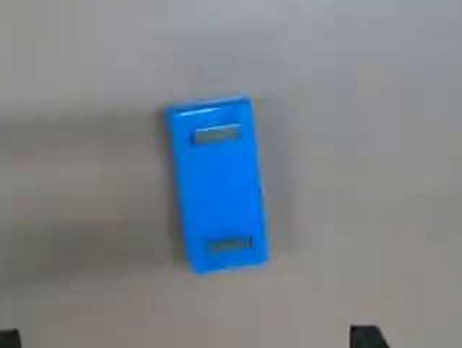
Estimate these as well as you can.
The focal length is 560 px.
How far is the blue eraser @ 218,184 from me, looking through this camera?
36.3 cm
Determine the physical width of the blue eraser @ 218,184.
5.7 cm
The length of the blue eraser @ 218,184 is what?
11.3 cm
